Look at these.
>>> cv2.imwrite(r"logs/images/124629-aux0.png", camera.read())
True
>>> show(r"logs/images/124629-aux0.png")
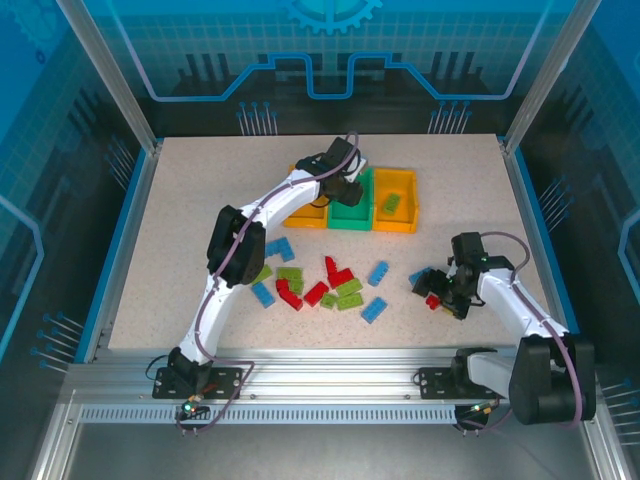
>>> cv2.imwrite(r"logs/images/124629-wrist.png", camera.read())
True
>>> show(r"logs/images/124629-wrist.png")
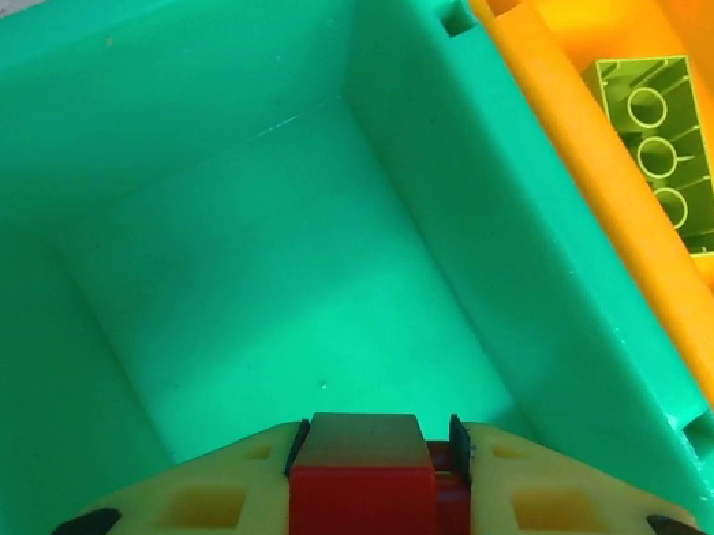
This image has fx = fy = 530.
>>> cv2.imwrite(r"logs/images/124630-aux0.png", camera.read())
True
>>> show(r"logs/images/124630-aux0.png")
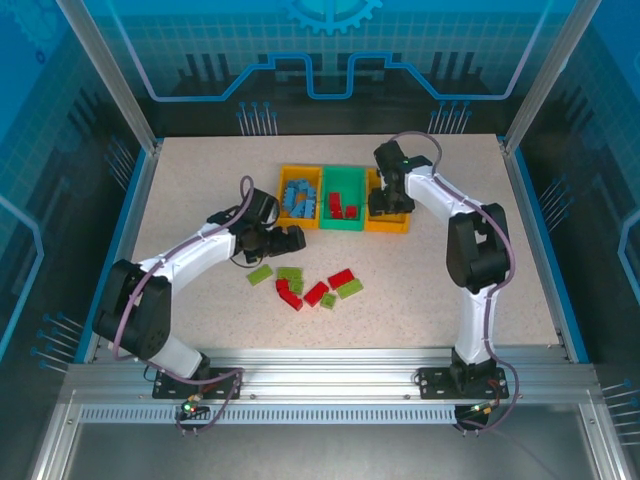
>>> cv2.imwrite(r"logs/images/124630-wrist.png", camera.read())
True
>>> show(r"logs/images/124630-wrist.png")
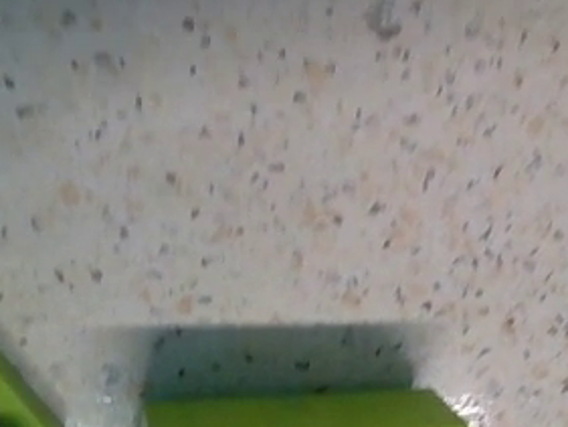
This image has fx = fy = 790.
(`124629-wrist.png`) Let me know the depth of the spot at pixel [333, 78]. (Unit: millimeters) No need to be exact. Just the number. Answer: 159
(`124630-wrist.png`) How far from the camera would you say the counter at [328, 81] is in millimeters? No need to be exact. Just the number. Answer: 161
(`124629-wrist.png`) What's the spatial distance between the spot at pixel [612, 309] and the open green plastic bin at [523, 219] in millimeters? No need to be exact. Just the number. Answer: 24
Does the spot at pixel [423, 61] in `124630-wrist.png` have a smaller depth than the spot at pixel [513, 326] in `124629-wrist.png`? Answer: no
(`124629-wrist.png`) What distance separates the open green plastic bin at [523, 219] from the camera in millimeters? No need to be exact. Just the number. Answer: 105
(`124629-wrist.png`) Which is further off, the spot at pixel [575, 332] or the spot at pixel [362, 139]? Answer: spot at pixel [362, 139]
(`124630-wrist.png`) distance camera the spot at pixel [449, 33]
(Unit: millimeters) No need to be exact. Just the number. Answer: 166
